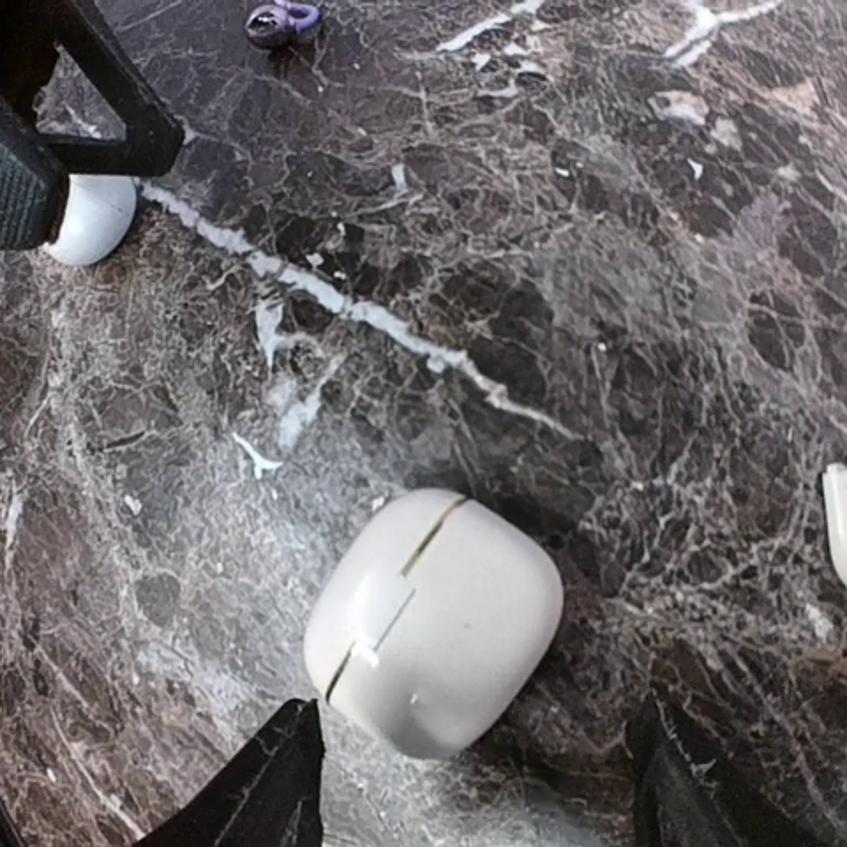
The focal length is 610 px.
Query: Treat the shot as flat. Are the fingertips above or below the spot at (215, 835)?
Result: above
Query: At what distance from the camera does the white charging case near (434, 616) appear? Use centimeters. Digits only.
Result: 10.8
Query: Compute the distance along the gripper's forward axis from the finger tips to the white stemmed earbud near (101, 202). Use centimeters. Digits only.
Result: 12.0
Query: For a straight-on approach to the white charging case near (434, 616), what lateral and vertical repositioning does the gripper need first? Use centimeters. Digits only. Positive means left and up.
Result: 0.8, 0.9
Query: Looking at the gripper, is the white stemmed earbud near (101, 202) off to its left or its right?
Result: left
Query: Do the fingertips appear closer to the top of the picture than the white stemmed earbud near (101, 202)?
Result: no
